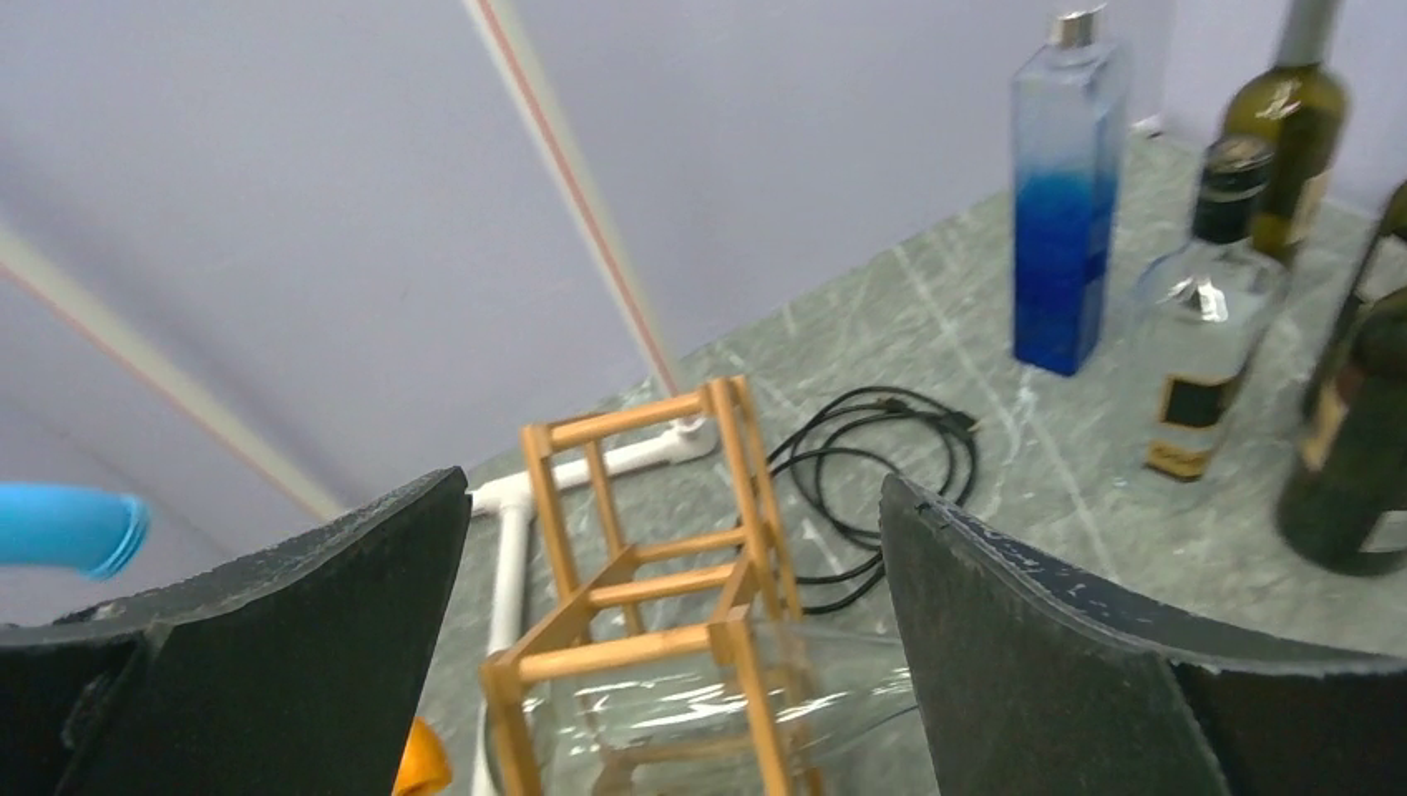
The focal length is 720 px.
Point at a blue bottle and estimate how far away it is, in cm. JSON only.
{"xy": [1072, 78], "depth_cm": 45.9}
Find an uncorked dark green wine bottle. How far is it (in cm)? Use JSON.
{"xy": [1286, 108], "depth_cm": 49.6}
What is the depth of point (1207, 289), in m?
0.405
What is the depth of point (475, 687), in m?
0.606
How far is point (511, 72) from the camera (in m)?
0.433
